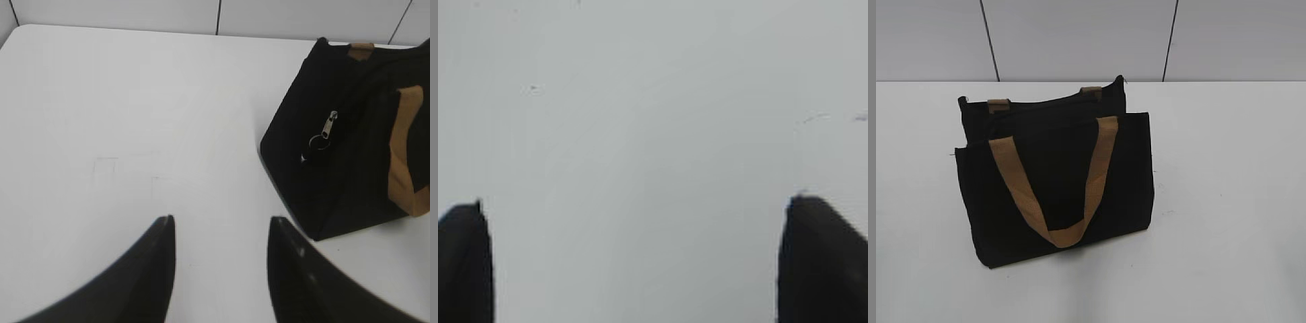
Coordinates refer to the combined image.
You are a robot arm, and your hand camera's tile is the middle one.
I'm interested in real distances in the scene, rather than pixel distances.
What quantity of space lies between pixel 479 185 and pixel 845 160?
18.4 centimetres

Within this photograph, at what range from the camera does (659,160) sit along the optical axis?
38.8 centimetres

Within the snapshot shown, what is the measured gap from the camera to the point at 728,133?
1.297ft

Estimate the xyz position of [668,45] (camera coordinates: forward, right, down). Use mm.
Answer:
(421, 9, -65)

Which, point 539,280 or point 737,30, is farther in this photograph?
point 737,30

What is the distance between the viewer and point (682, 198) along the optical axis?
1.241 feet

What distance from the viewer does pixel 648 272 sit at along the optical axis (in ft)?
1.18

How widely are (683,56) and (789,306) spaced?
0.31 m

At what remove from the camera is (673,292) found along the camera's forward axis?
35.7 cm

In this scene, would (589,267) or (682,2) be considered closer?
(589,267)

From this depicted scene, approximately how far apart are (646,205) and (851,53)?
14.5 cm

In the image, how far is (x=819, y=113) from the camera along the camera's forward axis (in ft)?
1.31

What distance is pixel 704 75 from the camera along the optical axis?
0.41 metres

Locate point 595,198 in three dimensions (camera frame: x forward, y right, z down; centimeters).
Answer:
(37.8, -2.8, 1.8)

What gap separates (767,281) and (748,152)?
67mm

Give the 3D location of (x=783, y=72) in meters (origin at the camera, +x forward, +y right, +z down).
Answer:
(0.412, 0.071, -0.049)

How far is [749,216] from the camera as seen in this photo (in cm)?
37.3

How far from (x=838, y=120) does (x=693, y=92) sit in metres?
0.08

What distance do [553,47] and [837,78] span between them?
0.16 metres

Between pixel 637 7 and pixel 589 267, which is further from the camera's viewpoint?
pixel 637 7

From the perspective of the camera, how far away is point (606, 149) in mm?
391
